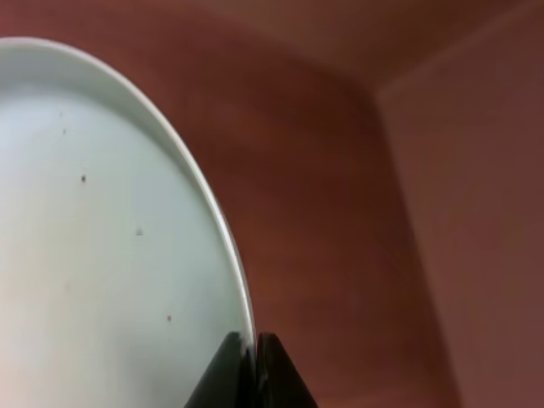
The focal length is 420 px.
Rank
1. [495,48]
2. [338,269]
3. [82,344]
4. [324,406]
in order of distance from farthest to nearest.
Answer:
[495,48], [338,269], [324,406], [82,344]

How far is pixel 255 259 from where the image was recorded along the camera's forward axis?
0.471 metres

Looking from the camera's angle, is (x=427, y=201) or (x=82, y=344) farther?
(x=427, y=201)

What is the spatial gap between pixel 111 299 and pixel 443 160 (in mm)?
687

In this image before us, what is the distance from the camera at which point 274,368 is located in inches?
2.90

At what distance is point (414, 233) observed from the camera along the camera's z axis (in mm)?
731

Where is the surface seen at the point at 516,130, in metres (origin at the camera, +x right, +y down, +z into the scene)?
(0.368, -0.111, 0.643)

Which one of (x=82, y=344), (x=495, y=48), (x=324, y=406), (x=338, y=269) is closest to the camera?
(x=82, y=344)

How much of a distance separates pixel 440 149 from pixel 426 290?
235mm

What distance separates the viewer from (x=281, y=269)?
494 millimetres

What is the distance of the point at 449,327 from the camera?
678 mm

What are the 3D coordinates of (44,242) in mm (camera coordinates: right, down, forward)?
(-69, 12, 123)

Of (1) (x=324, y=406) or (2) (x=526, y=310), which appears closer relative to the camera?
(1) (x=324, y=406)

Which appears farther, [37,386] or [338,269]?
[338,269]

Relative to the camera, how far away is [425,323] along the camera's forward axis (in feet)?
2.153

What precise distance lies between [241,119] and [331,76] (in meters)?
0.270

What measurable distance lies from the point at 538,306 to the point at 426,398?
0.204 m

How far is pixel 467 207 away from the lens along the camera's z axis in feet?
2.229

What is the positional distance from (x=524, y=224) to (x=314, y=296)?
1.135ft

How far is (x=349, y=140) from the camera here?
0.706m

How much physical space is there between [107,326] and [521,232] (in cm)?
65.4

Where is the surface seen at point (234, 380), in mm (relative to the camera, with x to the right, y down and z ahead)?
(-6, 29, 70)

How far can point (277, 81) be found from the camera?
0.629 metres
